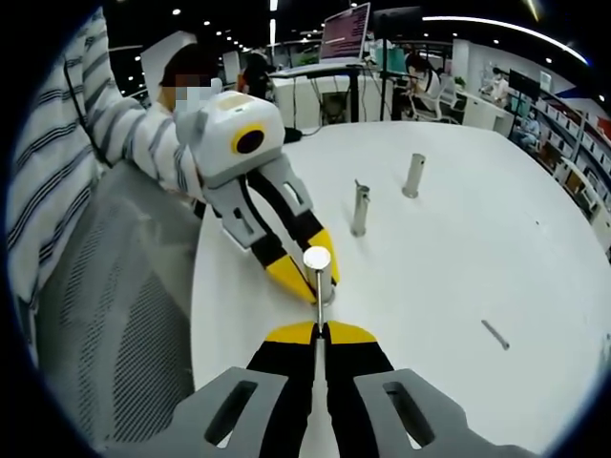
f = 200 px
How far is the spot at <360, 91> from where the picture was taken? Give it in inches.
about 62.0 inches

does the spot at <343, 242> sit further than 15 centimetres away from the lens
yes

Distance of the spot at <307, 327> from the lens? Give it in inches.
about 3.9 inches

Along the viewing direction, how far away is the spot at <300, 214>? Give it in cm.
about 17.3 centimetres

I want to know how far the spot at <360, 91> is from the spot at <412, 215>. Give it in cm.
about 191.7 centimetres

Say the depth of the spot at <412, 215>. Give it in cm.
about 25.0 centimetres

